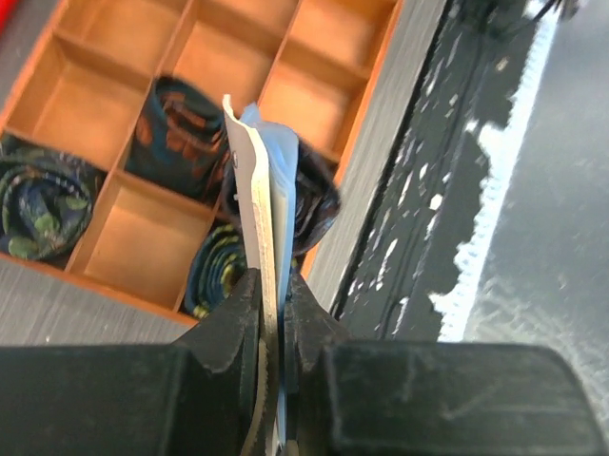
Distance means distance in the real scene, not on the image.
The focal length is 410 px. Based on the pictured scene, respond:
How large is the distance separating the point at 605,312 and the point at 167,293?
463 mm

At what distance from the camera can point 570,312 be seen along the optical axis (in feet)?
1.49

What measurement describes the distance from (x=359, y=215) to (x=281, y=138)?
0.27 metres

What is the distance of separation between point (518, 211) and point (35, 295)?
47.0 cm

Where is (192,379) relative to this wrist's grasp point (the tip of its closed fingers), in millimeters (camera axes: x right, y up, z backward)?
(1, 4, 108)

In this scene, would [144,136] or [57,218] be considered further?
[144,136]

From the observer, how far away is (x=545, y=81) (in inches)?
18.91

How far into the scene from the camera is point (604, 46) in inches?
20.06

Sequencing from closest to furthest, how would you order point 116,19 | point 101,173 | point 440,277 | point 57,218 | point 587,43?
point 57,218 → point 101,173 → point 116,19 → point 440,277 → point 587,43

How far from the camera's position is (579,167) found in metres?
0.48

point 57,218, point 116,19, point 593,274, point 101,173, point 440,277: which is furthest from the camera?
point 593,274

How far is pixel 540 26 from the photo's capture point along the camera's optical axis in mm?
488

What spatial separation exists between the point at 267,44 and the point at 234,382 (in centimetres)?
35.9

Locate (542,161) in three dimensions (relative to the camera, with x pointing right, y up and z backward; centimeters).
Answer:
(26.1, 7.2, -46.6)

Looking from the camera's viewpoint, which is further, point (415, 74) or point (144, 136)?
point (415, 74)

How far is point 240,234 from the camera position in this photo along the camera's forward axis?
317 mm

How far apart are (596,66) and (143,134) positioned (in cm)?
51.8

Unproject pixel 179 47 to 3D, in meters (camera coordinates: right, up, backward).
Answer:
(-0.111, 0.160, -0.356)

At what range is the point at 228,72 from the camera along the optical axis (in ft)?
1.24

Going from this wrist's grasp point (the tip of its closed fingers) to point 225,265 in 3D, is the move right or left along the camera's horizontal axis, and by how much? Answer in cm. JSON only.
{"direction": "left", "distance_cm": 5.1}

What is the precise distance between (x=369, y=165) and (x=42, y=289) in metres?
0.31

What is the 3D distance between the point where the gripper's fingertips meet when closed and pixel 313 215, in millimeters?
187

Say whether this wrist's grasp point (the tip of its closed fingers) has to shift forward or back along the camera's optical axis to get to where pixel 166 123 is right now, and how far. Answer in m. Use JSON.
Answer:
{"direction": "forward", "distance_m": 0.138}

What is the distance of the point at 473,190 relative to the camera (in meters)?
0.44

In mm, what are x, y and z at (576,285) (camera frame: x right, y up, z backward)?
(293, -62, -460)

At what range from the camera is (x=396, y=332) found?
398mm
